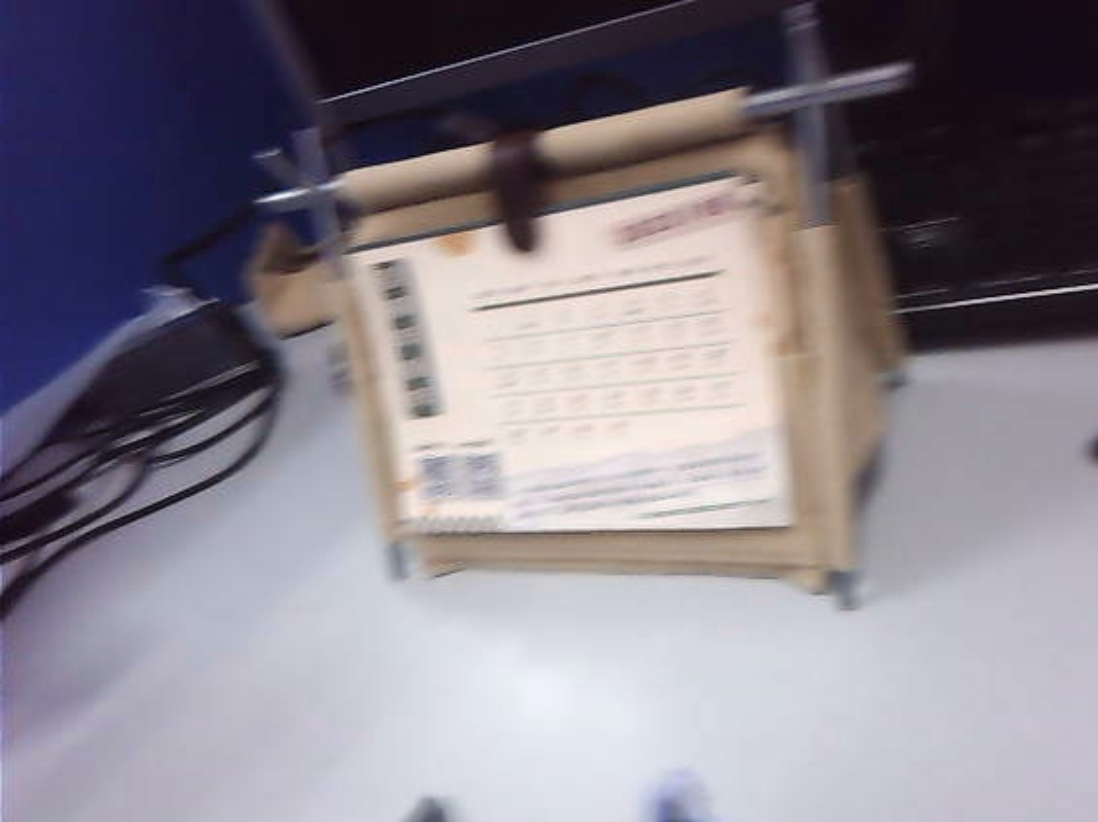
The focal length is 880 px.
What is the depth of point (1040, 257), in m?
0.355
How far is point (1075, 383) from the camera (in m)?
0.347
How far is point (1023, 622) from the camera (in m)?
0.265
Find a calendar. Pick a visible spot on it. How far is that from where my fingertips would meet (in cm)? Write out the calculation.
Where the fingertips would meet: pixel (550, 807), depth ≈ 9.6 cm
Calendar: pixel (580, 383), depth ≈ 31.1 cm
Ahead = object depth - fingertip depth = 31.1 - 9.6 = 21.5 cm
Right of the fingertips ≈ -1.0 cm
Down from the fingertips ≈ -6.5 cm
Straight-line distance = sqrt(ahead^2 + right^2 + down^2) = sqrt(21.5^2 + (-1.0)^2 + (-6.5)^2) = 22.5 cm
